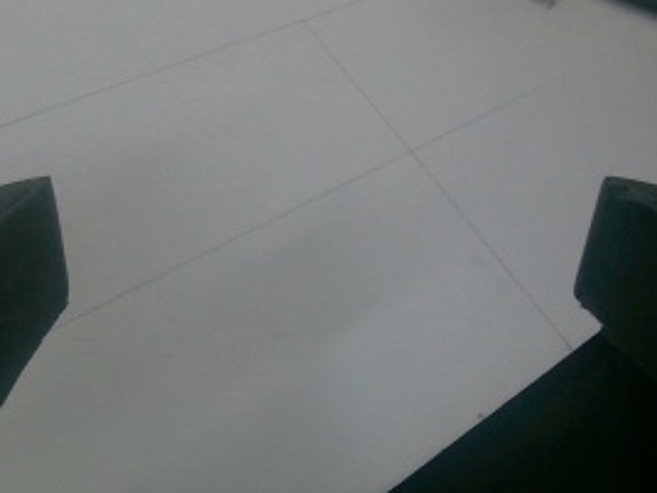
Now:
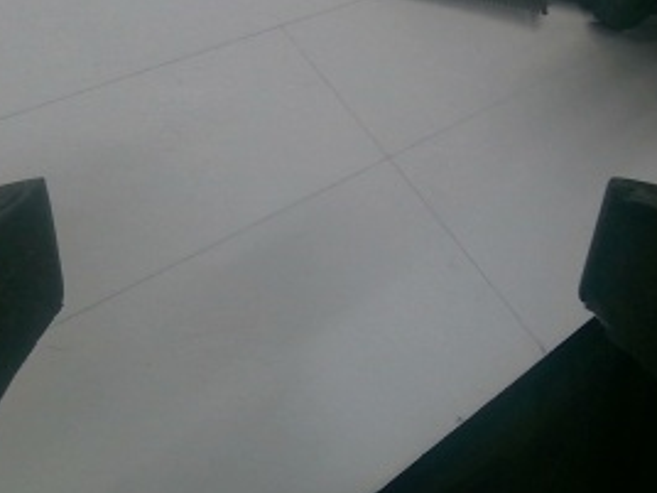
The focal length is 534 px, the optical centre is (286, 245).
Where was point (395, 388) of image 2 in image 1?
[415, 384]
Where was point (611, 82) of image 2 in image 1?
[646, 71]
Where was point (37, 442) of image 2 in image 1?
[62, 430]
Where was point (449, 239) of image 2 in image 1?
[473, 233]
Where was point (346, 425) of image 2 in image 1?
[365, 420]
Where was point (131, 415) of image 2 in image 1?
[151, 406]
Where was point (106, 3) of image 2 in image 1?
[131, 1]
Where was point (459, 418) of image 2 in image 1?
[480, 414]
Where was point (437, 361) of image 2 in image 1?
[458, 357]
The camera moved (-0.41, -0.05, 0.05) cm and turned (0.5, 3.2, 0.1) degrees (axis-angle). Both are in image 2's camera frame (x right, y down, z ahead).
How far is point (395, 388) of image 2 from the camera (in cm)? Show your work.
Match in image 1: (415, 384)
Lens distortion: small
Corrected for the turn = (415, 384) rotated by (-0.5, -3.2, -0.1) degrees = (384, 387)
Shift in x = 384 − 395 = -11 px
Pixels from centre = 384 − 286 = 98 px
Depth = (focal length × move right − pixels from centre × move ahead) ÷ shift = (534 × (-0.41) − 98 × 0.05) ÷ (-11) = (-218.94 − 4.9) ÷ (-11) = -223.84 ÷ (-11) = 20.3 cm
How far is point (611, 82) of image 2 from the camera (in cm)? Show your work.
Match in image 1: (646, 71)
Lens distortion: small
Corrected for the turn = (646, 71) rotated by (-0.5, -3.2, -0.1) degrees = (603, 82)
Shift in x = 603 − 611 = -8 px, too small to triangulate
Depth by eye ≈ 30.1 cm
